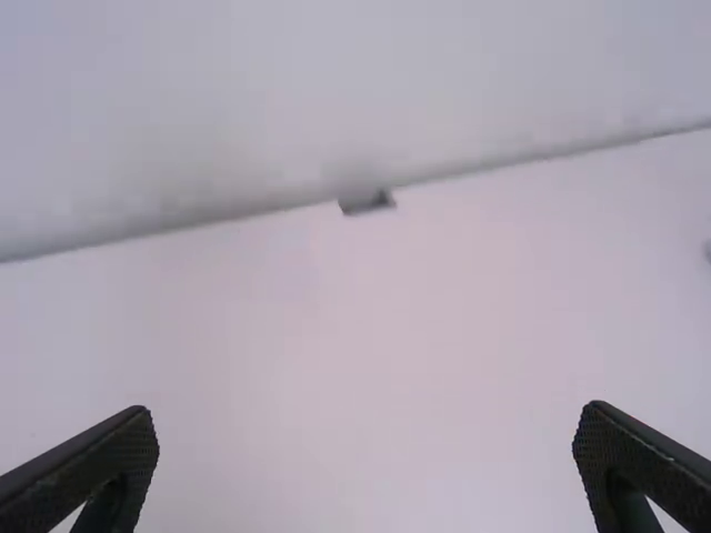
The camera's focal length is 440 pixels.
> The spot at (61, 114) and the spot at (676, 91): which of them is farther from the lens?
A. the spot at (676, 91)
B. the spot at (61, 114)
A. the spot at (676, 91)
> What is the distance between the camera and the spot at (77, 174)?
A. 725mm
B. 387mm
B. 387mm
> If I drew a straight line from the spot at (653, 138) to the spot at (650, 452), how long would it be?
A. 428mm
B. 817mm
B. 817mm
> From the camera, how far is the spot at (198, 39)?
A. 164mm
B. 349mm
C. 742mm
B. 349mm
